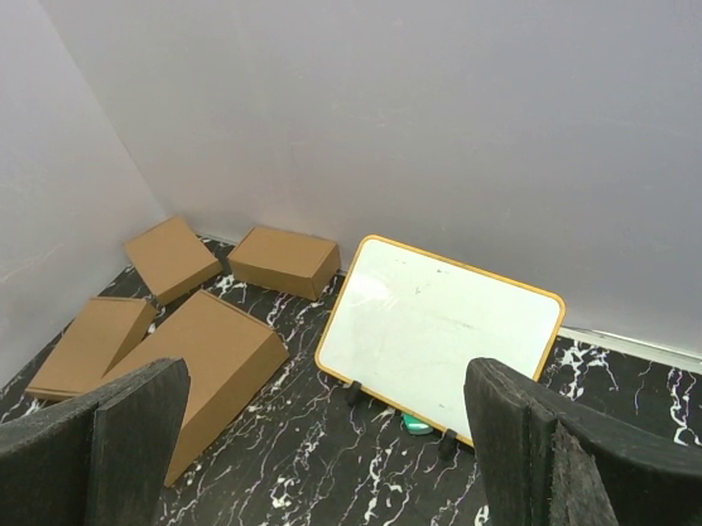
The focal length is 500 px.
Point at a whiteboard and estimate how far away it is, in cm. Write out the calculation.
Position in the image: (416, 314)
Edges: (408, 412), (467, 266)
Size in pixels = sqrt((467 - 408)^2 + (412 - 266)^2) = 157 px
Actual size: about 20.8 cm
Depth = focal length * actual size / size in pixels = 500 * 20.8 / 157 = 66.2 cm
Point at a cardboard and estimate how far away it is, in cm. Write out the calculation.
Position in the image: (168, 255)
Edges: (142, 276), (200, 241)
Size in pixels = sqrt((200 - 142)^2 + (276 - 241)^2) = 68 px
Actual size: about 12.8 cm
Depth = focal length * actual size / size in pixels = 500 * 12.8 / 68 = 94.1 cm
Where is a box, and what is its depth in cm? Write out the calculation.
Position in the image: (294, 264)
Edges: (236, 247), (334, 274)
Size in pixels = sqrt((334 - 236)^2 + (274 - 247)^2) = 102 px
Actual size: about 18.9 cm
Depth = focal length * actual size / size in pixels = 500 * 18.9 / 102 = 92.6 cm
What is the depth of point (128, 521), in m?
0.106
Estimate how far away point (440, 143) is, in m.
0.638
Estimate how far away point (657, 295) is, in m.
0.644
